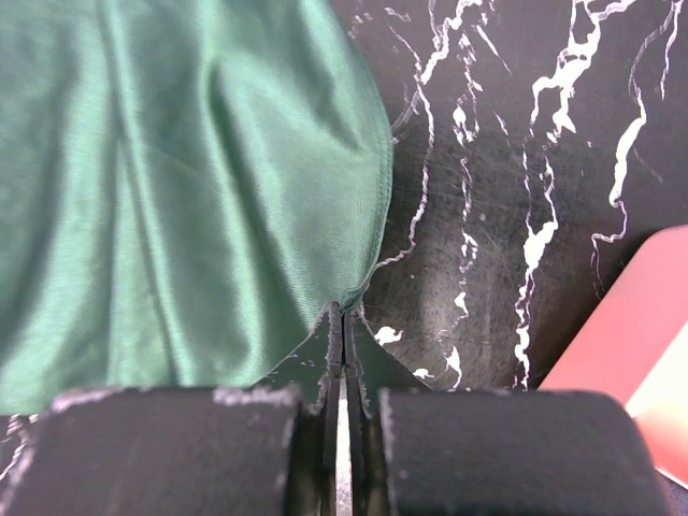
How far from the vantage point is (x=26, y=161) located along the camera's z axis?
0.788 ft

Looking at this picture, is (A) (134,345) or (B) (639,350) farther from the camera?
(A) (134,345)

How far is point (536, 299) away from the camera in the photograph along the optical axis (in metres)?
0.236

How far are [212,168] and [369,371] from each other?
0.185 m

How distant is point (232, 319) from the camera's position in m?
0.235

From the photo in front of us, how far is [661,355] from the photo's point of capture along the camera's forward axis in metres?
0.155

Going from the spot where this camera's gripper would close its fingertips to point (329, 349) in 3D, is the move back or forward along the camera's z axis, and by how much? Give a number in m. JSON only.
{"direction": "back", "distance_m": 0.048}

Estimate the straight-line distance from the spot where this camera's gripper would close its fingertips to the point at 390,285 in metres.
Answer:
0.097

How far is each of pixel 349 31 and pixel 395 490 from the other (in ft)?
0.835

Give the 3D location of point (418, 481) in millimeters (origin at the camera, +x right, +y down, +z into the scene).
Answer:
(5, 15, 29)

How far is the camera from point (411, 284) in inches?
9.49

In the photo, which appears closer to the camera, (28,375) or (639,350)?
(639,350)

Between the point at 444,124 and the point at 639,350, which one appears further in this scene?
the point at 444,124

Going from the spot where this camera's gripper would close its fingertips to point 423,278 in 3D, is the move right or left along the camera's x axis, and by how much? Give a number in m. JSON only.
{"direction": "right", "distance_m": 0.044}

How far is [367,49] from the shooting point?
0.781 feet

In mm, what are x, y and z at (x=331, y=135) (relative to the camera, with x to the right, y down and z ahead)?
(-9, -67, 222)

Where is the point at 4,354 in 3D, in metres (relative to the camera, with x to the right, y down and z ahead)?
(-0.196, 0.052, 0.238)

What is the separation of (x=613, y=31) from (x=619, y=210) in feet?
0.321

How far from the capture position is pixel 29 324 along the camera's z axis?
0.784 ft

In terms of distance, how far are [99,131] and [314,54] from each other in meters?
0.130

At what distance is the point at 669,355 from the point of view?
15.5cm

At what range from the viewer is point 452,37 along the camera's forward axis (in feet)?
0.770

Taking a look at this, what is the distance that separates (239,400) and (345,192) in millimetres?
189

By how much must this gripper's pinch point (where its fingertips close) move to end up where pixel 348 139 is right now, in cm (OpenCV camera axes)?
(0.2, -8.4, 7.0)

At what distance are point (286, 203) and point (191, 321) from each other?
8.4 centimetres
